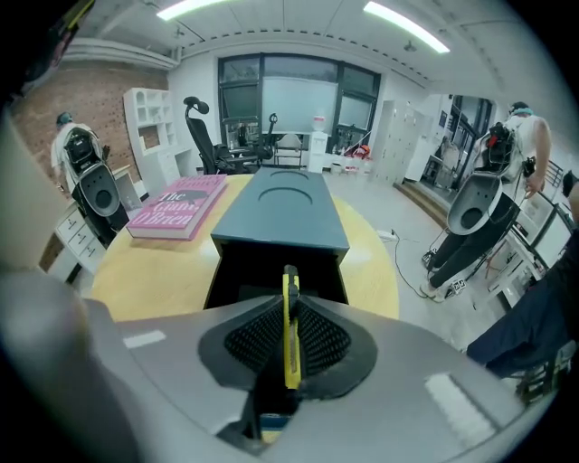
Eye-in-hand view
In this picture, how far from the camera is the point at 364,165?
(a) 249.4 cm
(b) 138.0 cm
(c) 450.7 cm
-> a
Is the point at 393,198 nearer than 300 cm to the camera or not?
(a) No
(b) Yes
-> b
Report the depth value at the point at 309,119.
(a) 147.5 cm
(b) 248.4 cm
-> b
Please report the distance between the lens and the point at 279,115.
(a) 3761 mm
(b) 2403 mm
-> b
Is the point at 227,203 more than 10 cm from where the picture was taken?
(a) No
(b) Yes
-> b
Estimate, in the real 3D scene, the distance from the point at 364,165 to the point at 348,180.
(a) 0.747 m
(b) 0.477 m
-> b
